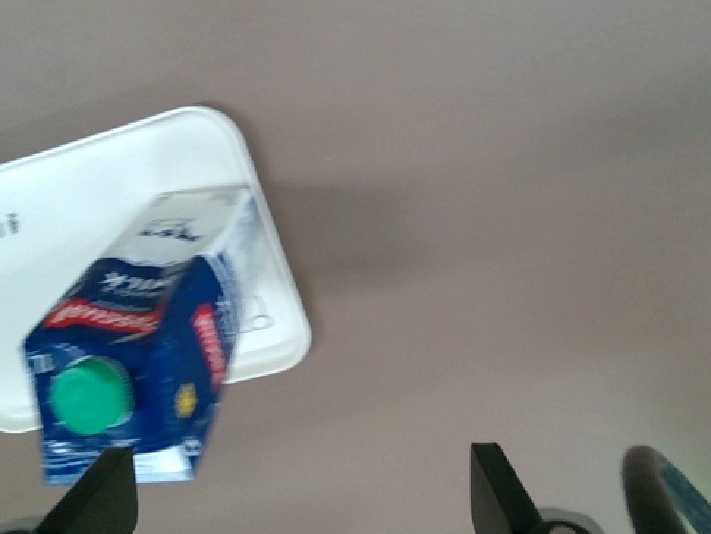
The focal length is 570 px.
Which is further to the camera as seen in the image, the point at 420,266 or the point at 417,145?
the point at 420,266

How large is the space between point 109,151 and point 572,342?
0.39m

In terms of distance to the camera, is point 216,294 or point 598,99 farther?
point 598,99

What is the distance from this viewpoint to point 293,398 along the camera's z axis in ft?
1.60

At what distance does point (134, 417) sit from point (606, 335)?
36.9cm

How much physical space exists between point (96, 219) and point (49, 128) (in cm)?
7.2

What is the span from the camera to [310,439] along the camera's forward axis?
1.661ft

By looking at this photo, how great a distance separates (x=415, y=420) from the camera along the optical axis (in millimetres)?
497

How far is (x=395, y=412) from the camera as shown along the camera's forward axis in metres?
0.49

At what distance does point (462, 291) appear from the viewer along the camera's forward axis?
0.45 metres

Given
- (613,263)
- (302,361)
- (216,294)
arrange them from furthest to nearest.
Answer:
(302,361), (613,263), (216,294)

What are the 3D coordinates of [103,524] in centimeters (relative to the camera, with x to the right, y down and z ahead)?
(-5.8, 5.9, 12.9)

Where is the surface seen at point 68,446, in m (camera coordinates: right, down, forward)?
(-0.130, 0.082, 0.255)

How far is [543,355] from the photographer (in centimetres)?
47.0

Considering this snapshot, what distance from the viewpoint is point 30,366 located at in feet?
0.82

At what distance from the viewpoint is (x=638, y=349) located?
469 millimetres

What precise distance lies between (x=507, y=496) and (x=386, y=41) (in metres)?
0.32

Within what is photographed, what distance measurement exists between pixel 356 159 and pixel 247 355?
185mm

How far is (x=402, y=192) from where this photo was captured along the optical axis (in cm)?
41.6

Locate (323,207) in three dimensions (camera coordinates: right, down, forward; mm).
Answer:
(-24, -44, 420)

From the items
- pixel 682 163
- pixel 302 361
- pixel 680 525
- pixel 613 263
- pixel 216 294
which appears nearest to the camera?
pixel 680 525

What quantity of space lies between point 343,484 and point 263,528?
9.7cm

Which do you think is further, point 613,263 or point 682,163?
point 613,263
